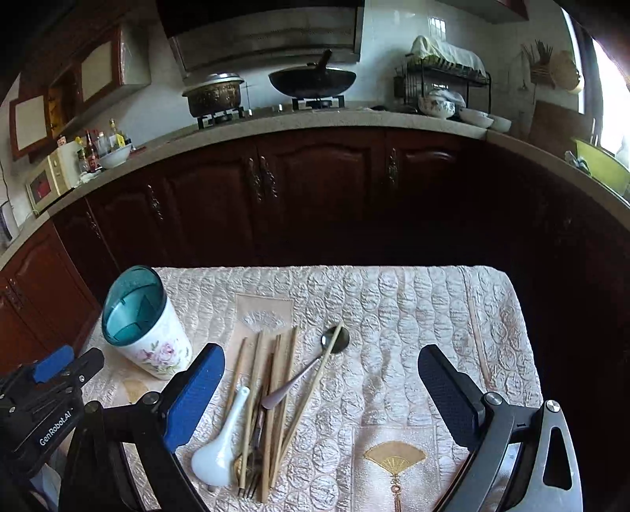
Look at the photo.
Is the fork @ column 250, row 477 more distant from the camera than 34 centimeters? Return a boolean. False
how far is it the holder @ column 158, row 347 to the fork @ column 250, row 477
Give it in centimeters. I get 20 centimeters.
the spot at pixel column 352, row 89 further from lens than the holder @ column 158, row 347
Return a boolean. True
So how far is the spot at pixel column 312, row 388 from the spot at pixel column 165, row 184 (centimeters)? Around 80 centimeters, point to point.
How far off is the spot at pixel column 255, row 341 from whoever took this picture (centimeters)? 36 centimeters, roughly.
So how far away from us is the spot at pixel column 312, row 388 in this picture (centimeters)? About 29 centimeters from the camera.
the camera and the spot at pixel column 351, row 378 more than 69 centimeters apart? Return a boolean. False
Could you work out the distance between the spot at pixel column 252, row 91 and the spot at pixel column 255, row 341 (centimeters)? Straight line: 120 centimeters.
